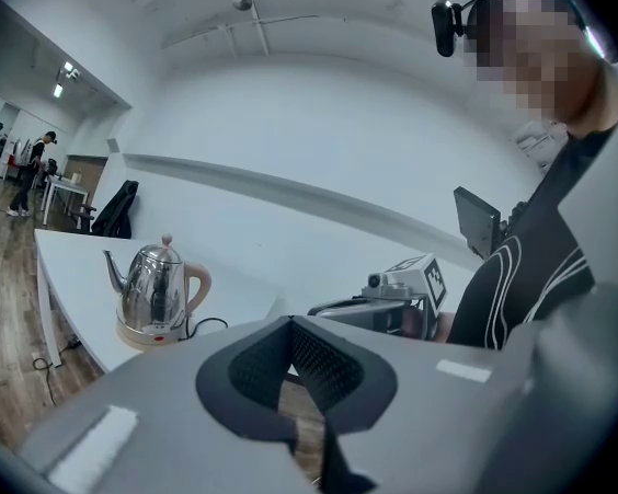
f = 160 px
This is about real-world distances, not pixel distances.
The distance of the spot at pixel (196,137) from the spot at pixel (204,188) is about 46.7 cm.
The distance between the lens and the spot at pixel (339,202) is 109.6 cm.
The camera depth at the spot at pixel (287,308) is 109.9 cm.
Along the camera's viewing axis, the spot at pixel (237,104) is 104.2 cm out.
